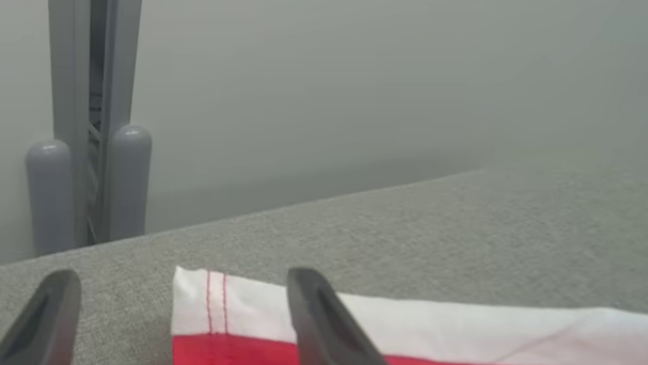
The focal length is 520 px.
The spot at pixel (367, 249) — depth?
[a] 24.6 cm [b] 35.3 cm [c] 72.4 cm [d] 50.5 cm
[a]
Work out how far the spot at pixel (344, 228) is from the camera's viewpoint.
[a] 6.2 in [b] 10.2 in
[b]
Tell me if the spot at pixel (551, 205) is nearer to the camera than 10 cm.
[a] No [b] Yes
[a]
